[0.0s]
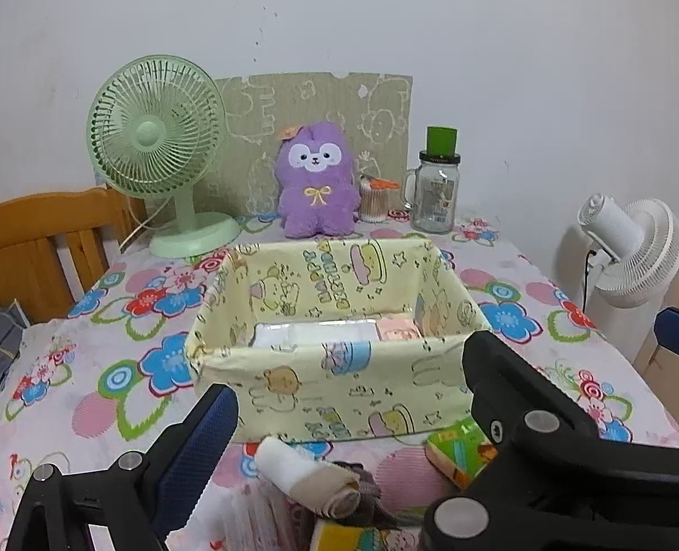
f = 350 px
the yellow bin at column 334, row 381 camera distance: 20.5 centimetres
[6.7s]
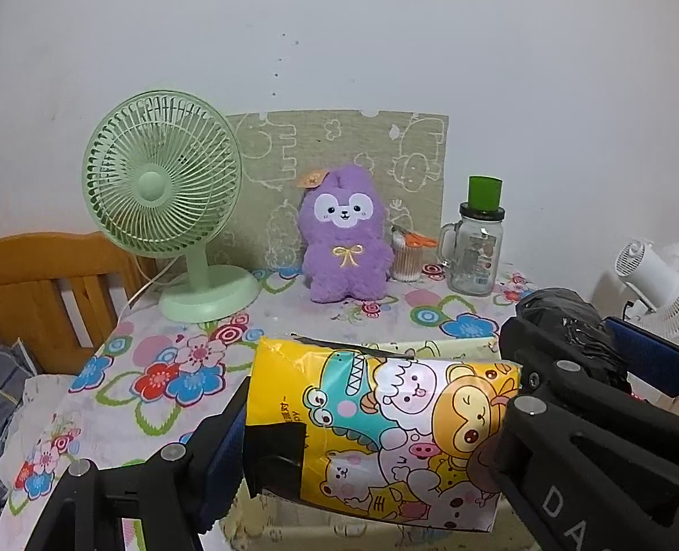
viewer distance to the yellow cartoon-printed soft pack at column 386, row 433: 7.9 centimetres
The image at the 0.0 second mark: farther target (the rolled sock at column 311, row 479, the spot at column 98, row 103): the spot at column 98, row 103
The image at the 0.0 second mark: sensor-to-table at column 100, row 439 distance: 23.1 centimetres
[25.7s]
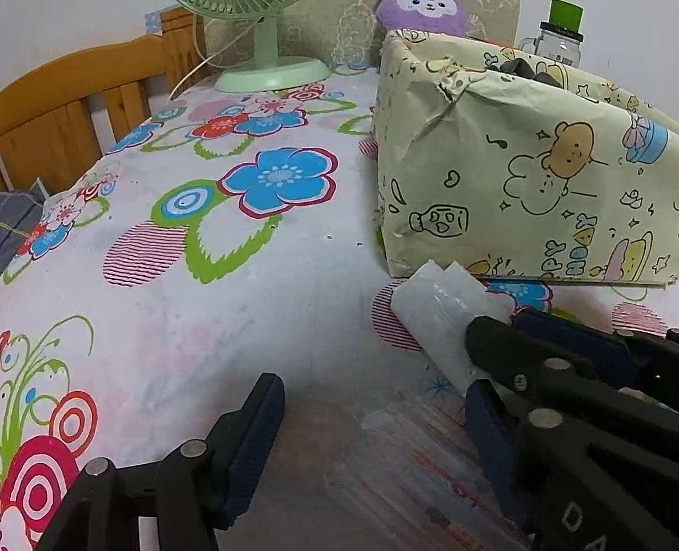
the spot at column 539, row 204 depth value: 12.4 centimetres
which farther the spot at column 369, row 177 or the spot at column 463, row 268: the spot at column 369, row 177
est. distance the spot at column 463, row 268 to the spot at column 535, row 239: 3.6 centimetres
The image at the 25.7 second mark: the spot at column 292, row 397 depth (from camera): 12.4 centimetres
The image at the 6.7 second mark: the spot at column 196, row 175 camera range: 37.6 centimetres
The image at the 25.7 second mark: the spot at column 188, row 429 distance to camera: 11.3 centimetres
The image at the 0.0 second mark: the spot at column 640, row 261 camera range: 55.6 centimetres
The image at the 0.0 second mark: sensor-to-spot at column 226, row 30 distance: 52.5 centimetres
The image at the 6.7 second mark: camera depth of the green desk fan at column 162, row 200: 37.0 centimetres
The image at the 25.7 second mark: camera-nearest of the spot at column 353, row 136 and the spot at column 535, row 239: the spot at column 535, row 239
